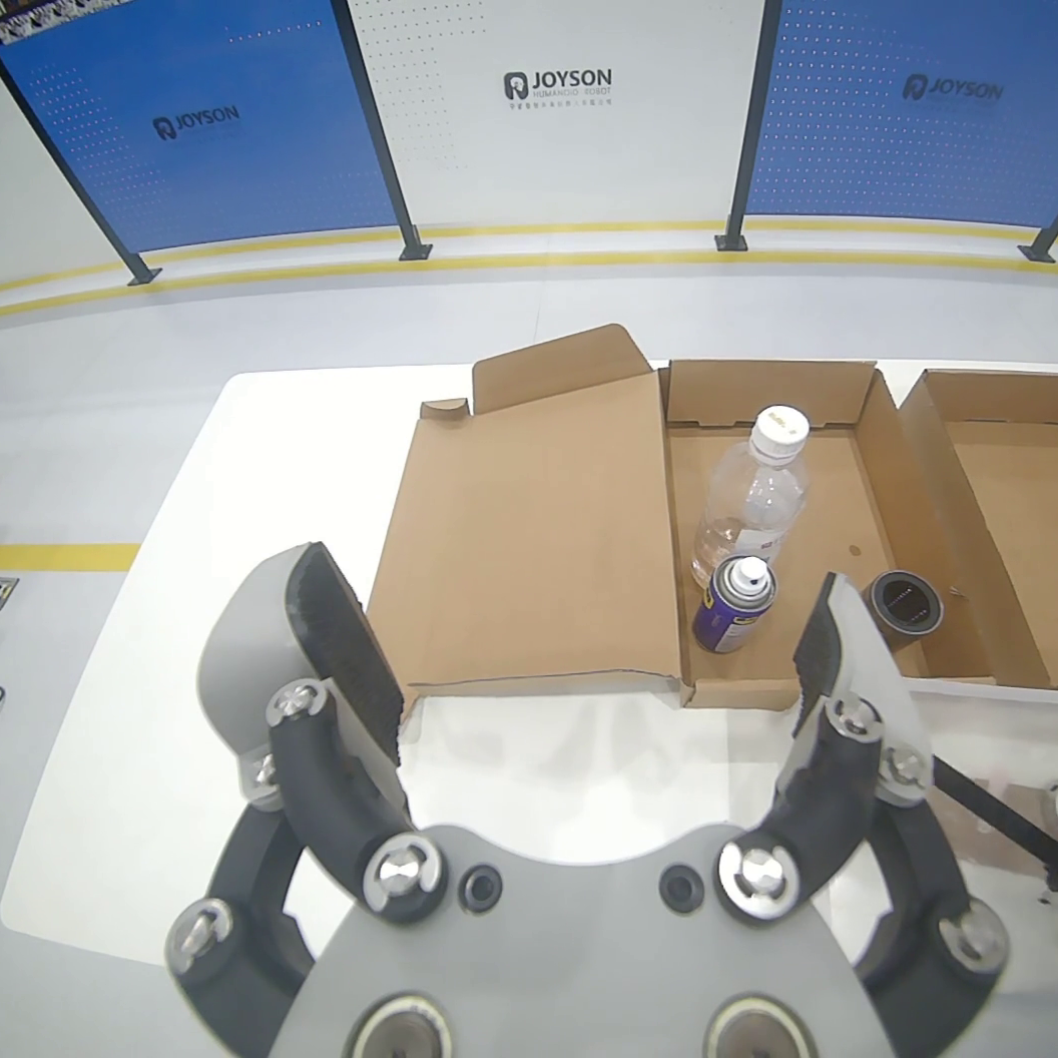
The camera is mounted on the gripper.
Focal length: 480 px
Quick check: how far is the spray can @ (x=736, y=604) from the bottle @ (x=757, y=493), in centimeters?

Straight-line distance, the spray can @ (x=736, y=604) to the bottle @ (x=757, y=493): 7.3 centimeters.

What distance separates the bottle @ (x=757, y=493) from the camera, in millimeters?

The bottle @ (x=757, y=493) appears at a camera distance of 302 millimeters.

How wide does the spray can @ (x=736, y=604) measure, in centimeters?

The real-world width of the spray can @ (x=736, y=604) is close to 3.9 centimeters.

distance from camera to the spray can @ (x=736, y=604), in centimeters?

The depth of the spray can @ (x=736, y=604) is 31.5 centimeters.

